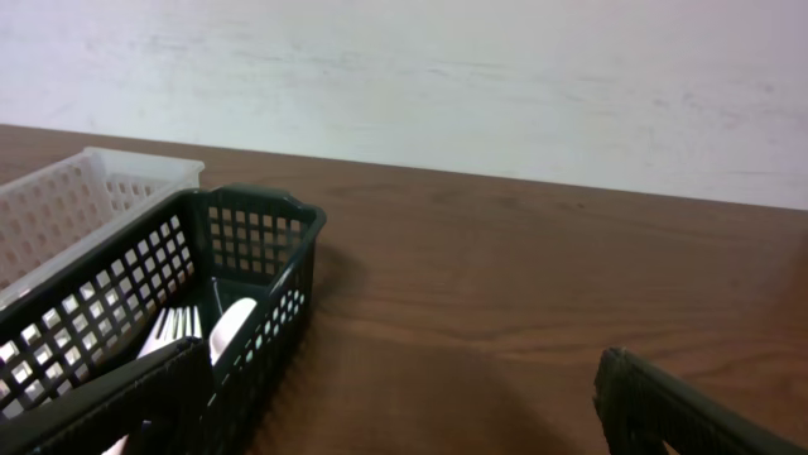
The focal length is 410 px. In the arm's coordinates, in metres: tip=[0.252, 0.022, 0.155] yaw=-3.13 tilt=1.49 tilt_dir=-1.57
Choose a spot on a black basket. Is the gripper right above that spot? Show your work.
Black basket: pixel (217, 248)
Going straight down, the gripper lands: below the picture
Gap right in the picture ≈ -0.155 m
Gap up in the picture ≈ 0.230 m
Picture right, in the arm's axes = (cos(yaw), sin(yaw)) = (cos(-3.13), sin(-3.13)) = (-1.000, -0.012)
Picture up, in the arm's axes = (-sin(yaw), cos(yaw)) = (0.012, -1.000)
Move = gap right * picture right + gap up * picture up = -0.155 * (-1.000, -0.012) + 0.230 * (0.012, -1.000) = (0.158, -0.228) m
Target = tip + move = (0.252, 0.022) + (0.158, -0.228) = (0.410, -0.206) m
Length of the move = sqrt(0.158^2 + (-0.228)^2) = 0.277 m
Lined up (within 0.02 m)? 0.277 >= 0.02, so no
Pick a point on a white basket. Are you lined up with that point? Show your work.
White basket: pixel (73, 201)
Going straight down, the gripper lands: below the picture
Gap right in the picture ≈ -0.291 m
Gap up in the picture ≈ 0.260 m
Picture right, in the arm's axes = (cos(yaw), sin(yaw)) = (cos(-3.13), sin(-3.13)) = (-1.000, -0.012)
Picture up, in the arm's axes = (-sin(yaw), cos(yaw)) = (0.012, -1.000)
Move = gap right * picture right + gap up * picture up = -0.291 * (-1.000, -0.012) + 0.260 * (0.012, -1.000) = (0.294, -0.257) m
Target = tip + move = (0.252, 0.022) + (0.294, -0.257) = (0.546, -0.235) m
Length of the move = sqrt(0.294^2 + (-0.257)^2) = 0.390 m
Lined up (within 0.02 m)? 0.390 >= 0.02, so no
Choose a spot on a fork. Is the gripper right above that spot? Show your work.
Fork: pixel (178, 324)
Going straight down, the gripper lands: below the picture
Gap right in the picture ≈ -0.164 m
Gap up in the picture ≈ 0.164 m
Picture right, in the arm's axes = (cos(yaw), sin(yaw)) = (cos(-3.13), sin(-3.13)) = (-1.000, -0.012)
Picture up, in the arm's axes = (-sin(yaw), cos(yaw)) = (0.012, -1.000)
Move = gap right * picture right + gap up * picture up = -0.164 * (-1.000, -0.012) + 0.164 * (0.012, -1.000) = (0.166, -0.162) m
Target = tip + move = (0.252, 0.022) + (0.166, -0.162) = (0.418, -0.140) m
Length of the move = sqrt(0.166^2 + (-0.162)^2) = 0.232 m
Lined up (within 0.02 m)? 0.232 >= 0.02, so no
